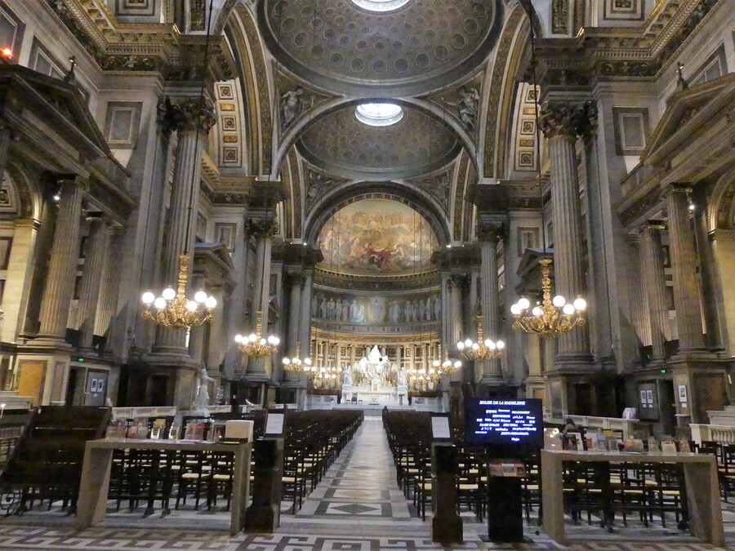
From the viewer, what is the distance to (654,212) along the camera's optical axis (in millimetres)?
12797

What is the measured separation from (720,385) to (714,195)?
4.32 meters

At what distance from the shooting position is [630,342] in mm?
13336

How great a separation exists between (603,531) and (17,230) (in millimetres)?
13855

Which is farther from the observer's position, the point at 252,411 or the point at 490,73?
the point at 490,73

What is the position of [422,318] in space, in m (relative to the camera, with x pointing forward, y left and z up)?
(45.16, -4.49, -3.53)

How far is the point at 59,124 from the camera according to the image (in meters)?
11.5

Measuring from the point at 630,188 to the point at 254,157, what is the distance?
667 inches

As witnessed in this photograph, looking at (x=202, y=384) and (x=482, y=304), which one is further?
(x=482, y=304)

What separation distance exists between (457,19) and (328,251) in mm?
23703

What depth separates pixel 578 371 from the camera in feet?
44.0

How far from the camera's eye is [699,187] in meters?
12.2

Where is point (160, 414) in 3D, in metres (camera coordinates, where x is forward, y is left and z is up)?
(13.31, 4.97, -3.34)

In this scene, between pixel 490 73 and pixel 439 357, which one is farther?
pixel 439 357

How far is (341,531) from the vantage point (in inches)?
243

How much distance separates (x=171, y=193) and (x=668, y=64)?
1396cm

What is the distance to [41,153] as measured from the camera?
1151cm

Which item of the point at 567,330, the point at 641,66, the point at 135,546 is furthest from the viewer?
the point at 641,66

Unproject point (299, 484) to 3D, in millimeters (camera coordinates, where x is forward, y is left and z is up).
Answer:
(7852, 966, -2963)

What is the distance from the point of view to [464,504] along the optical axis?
7.98 m

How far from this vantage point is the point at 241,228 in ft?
81.5

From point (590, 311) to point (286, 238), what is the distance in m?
24.9

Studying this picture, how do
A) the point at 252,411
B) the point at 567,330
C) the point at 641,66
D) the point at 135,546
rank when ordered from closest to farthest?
the point at 135,546, the point at 567,330, the point at 641,66, the point at 252,411
